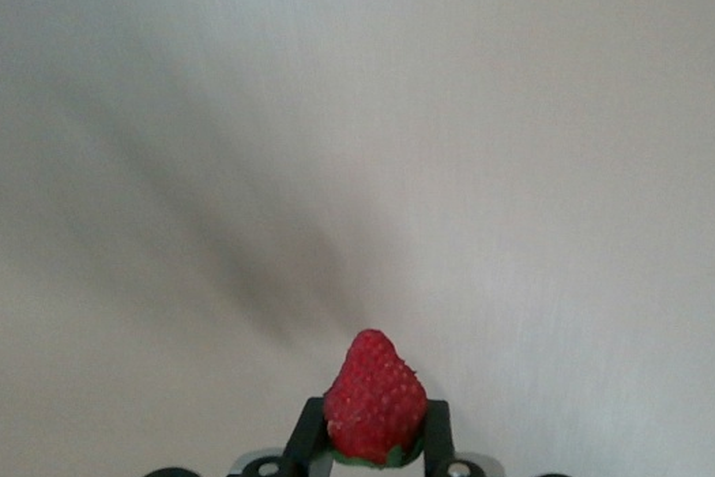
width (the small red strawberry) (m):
0.026
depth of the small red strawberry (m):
0.140
